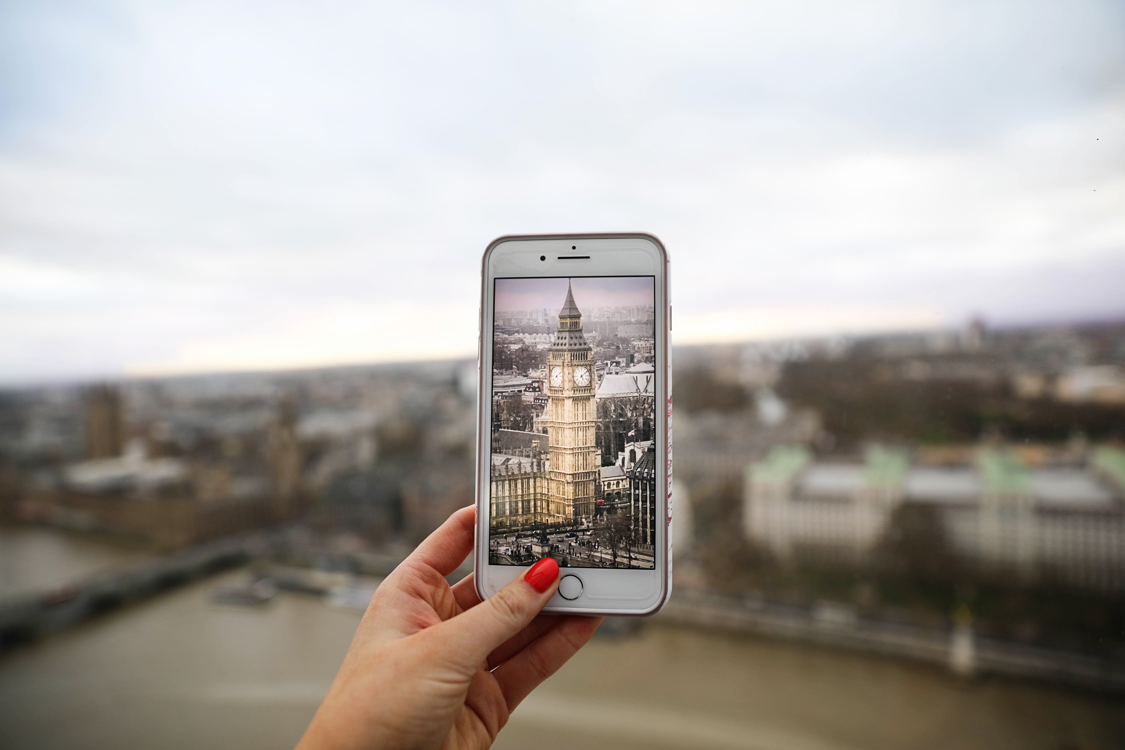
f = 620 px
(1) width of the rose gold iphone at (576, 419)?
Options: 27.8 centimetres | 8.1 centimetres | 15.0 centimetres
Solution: 8.1 centimetres
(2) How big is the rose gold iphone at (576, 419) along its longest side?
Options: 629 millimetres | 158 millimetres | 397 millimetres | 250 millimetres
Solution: 158 millimetres
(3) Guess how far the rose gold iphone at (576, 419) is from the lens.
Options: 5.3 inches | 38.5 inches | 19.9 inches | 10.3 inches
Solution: 10.3 inches
